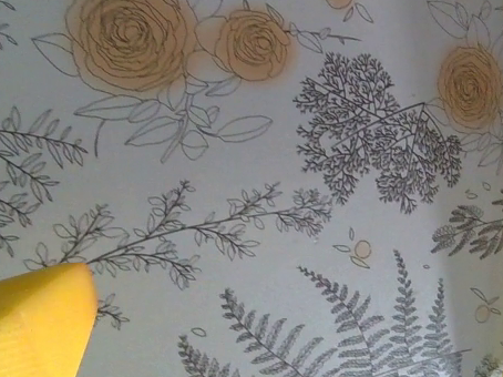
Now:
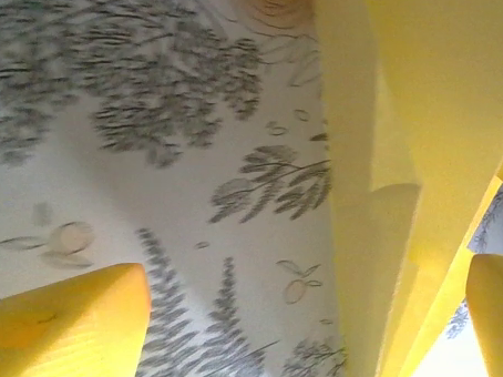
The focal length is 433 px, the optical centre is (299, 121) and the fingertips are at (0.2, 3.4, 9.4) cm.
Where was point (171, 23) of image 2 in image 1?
[413, 128]
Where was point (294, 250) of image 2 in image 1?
[481, 281]
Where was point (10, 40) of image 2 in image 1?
[344, 139]
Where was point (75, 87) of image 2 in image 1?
[369, 163]
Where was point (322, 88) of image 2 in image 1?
[500, 168]
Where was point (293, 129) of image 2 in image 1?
[480, 195]
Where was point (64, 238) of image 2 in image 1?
[358, 249]
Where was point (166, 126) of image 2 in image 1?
[409, 188]
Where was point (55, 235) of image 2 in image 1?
[354, 247]
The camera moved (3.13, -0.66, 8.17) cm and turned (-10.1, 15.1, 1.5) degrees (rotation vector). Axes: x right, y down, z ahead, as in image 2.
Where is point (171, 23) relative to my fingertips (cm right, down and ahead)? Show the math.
Same point in image 1: (413, 128)
Lens distortion: small
Corrected for the turn = (413, 128) rotated by (10.1, -15.1, -1.5) degrees = (296, 50)
Disparity in x = 296 − 171 = 125 px
Pixels from centre = 296 − 299 = -3 px
Depth = (focal length × move right − pixels from centre × move ahead) ÷ disparity = (433 × 3.13 − (-3) × 8.17) ÷ 125 = (1355.29 − (-24.51)) ÷ 125 = 1379.8 ÷ 125 = 11.0 cm
Right of the camera = (x − centre x) × depth ÷ focal length = (171 − 299) × 11.0 ÷ 433 = -3.3 cm
Down from the camera = (y − centre y) × depth ÷ focal length = (23 − 121) × 11.0 ÷ 433 = -2.5 cm
From the fingertips = (right, down, depth) − fingertips = (-3.3, -2.5, 11.0) − (0.2, 3.4, 9.4) = (-3.5, -5.9, 1.6) cm
Between the fingers? no
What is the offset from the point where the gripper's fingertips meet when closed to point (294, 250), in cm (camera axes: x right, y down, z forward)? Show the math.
Same point in image 1: (481, 281)
Lens distortion: small
Corrected for the turn = (481, 281) rotated by (10.1, -15.1, -1.5) degrees = (355, 188)
Disparity in y = 188 − 250 = -62 px
Pixels from centre = 188 − 121 = 67 px
Depth = (focal length × move down − pixels from centre × move ahead) ÷ disparity = (433 × (-0.66) − 67 × 8.17) ÷ (-62) = (-285.78 − 547.39) ÷ (-62) = -833.17 ÷ (-62) = 13.4 cm
Right of the camera = (x − centre x) × depth ÷ focal length = (294 − 299) × 13.4 ÷ 433 = -0.2 cm
Down from the camera = (y − centre y) × depth ÷ focal length = (250 − 121) × 13.4 ÷ 433 = 4.0 cm
From the fingertips = (right, down, depth) − fingertips = (-0.2, 4.0, 13.4) − (0.2, 3.4, 9.4) = (-0.4, 0.6, 4.0) cm
Between the fingers? no
